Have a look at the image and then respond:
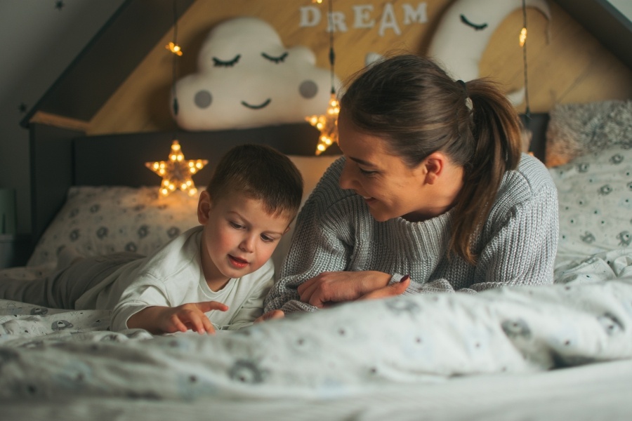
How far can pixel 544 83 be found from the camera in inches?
86.0

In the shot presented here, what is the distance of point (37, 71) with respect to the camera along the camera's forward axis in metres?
2.60

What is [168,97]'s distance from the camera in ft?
8.21

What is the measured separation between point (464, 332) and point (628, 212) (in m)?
1.27

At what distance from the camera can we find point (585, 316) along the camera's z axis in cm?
63

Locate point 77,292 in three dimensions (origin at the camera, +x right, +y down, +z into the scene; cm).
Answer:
(-64, 22, 146)

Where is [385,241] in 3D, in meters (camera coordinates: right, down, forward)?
(0.16, 0.07, 1.29)

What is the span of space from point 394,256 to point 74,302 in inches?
34.0

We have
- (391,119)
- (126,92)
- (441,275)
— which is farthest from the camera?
(126,92)

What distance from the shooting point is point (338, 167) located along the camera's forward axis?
1375 mm

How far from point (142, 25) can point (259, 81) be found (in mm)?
548

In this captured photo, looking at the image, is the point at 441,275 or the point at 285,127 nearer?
the point at 441,275

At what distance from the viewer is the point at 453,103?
1.06 meters

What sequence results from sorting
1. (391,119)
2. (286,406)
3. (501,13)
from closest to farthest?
(286,406) < (391,119) < (501,13)

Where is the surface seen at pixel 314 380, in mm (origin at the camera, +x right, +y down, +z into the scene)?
(-1, 163, 521)

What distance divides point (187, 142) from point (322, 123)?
2.02ft

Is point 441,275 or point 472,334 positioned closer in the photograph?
point 472,334

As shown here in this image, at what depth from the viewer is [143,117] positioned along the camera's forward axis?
253cm

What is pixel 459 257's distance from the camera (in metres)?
1.19

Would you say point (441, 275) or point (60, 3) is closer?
point (441, 275)

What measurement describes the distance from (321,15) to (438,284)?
163 centimetres

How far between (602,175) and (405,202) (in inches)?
37.5

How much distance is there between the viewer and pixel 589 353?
612 mm
